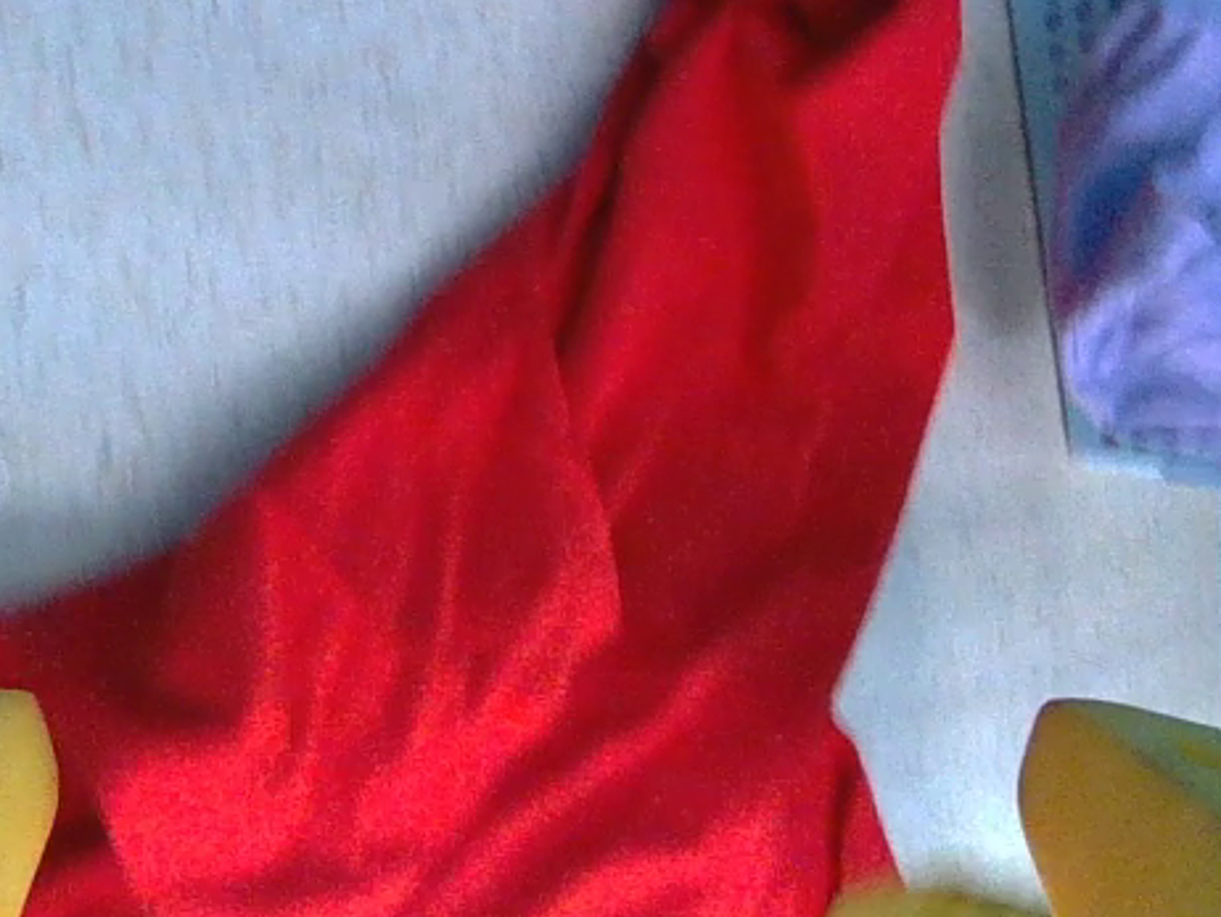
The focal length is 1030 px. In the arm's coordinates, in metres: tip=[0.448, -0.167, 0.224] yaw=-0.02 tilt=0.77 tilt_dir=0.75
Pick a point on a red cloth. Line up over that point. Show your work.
Red cloth: at (461, 725)
Going straight down, the gripper lands at: (75, 525)
Offset right in the image ≈ 0.108 m
Offset up in the image ≈ -0.066 m
Image right, in the arm's axes = (cos(yaw), sin(yaw)) = (cos(-0.02), sin(-0.02)) = (1.000, -0.020)
Image up, in the arm's axes = (-sin(yaw), cos(yaw)) = (0.020, 1.000)
Move = offset right · image right + offset up · image up = 0.108 · (1.000, -0.020) + (-0.066) · (0.020, 1.000) = (0.107, -0.068) m
New position = tip + move = (0.448, -0.167) + (0.107, -0.068) = (0.555, -0.235) m
Distance to move = √(0.107² + (-0.068)²) = 0.127 m
Lined up already (within 0.02 m)? 0.127 ≥ 0.02, so no
